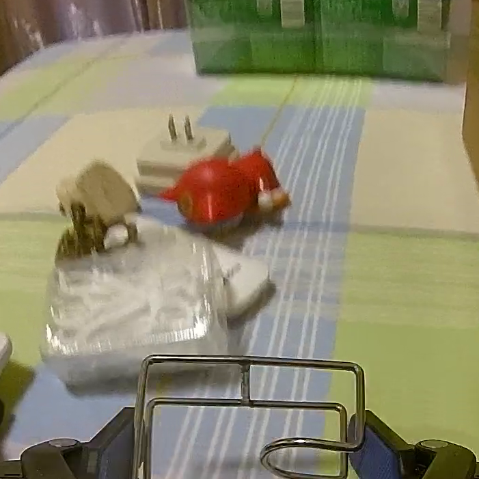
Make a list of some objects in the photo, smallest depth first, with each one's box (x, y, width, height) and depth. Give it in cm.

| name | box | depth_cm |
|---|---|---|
| brown figurine | [55, 202, 84, 60] | 26.6 |
| red toy | [159, 148, 131, 80] | 29.0 |

